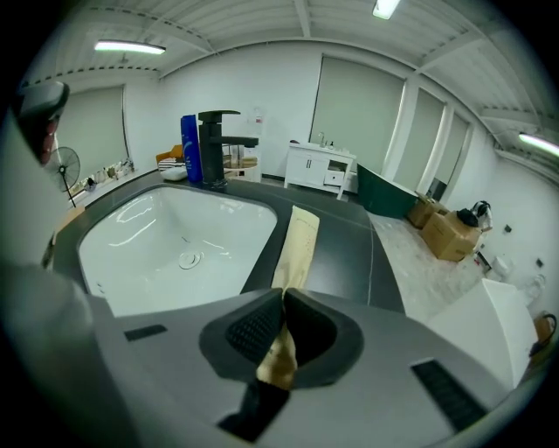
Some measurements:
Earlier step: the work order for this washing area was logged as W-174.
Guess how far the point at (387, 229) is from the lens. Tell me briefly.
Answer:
The depth is 1745 mm.
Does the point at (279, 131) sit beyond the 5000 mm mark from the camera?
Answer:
No.
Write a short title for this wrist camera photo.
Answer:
Gripper beside a white sink
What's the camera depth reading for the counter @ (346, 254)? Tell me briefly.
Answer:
Somewhere near 186 mm.
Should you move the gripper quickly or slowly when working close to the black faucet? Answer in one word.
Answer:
Slowly
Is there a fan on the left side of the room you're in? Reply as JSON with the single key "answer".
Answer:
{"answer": "yes"}
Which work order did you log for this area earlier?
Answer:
The work order logged earlier was W-174.
